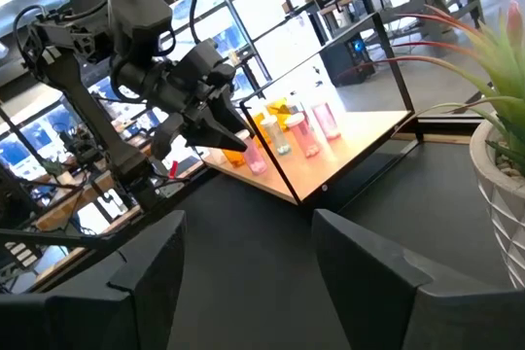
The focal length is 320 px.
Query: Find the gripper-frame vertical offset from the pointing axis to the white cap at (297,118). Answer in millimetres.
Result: Down by 41 mm.
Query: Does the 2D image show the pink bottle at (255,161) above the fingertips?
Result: Yes.
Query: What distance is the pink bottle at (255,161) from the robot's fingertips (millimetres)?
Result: About 414 mm.
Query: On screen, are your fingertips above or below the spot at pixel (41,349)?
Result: Above.
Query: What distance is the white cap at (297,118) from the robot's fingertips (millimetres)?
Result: About 429 mm.
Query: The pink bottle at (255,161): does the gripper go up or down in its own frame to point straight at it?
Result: Down.
